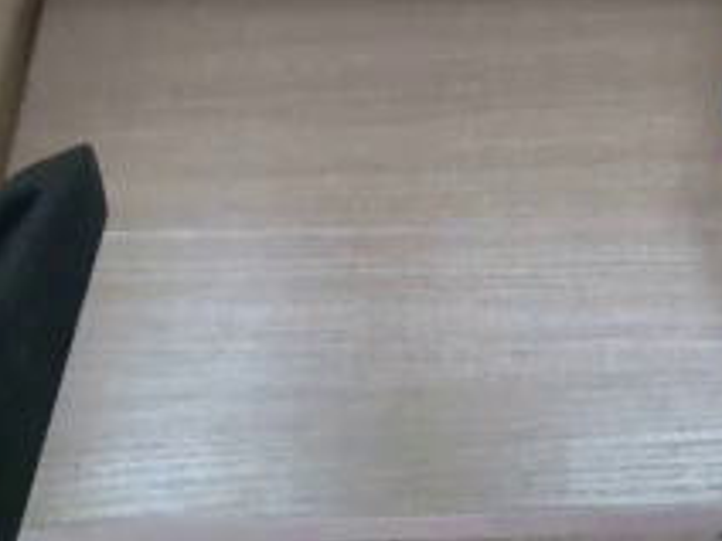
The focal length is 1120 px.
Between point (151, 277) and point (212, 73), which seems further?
point (212, 73)

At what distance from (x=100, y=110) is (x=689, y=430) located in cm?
30.4

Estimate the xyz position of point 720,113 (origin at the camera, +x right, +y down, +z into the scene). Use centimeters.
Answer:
(17.2, -7.5, 52.1)

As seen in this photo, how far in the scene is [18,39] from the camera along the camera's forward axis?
56.3cm

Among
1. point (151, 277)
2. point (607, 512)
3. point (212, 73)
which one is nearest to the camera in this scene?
point (607, 512)

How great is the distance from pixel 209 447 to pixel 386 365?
77mm

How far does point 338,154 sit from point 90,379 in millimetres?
149

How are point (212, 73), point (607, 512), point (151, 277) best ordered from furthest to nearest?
point (212, 73)
point (151, 277)
point (607, 512)

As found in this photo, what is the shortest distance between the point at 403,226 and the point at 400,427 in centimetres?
9.5

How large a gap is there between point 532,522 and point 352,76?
0.231 m

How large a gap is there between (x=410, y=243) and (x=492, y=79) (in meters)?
0.103

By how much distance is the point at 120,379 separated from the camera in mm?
458

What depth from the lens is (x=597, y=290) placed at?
0.471 meters

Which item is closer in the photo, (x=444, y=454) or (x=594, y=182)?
(x=444, y=454)

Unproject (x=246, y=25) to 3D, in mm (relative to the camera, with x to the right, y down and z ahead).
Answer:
(-57, -123, 557)

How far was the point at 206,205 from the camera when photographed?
49.9 cm

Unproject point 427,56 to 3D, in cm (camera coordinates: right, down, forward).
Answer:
(3.3, -10.5, 54.3)

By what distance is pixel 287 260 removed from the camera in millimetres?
483

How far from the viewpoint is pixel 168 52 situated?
548 millimetres

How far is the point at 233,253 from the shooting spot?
486 mm

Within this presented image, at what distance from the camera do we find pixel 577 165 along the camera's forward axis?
0.507 metres

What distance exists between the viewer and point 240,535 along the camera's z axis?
17.06 inches
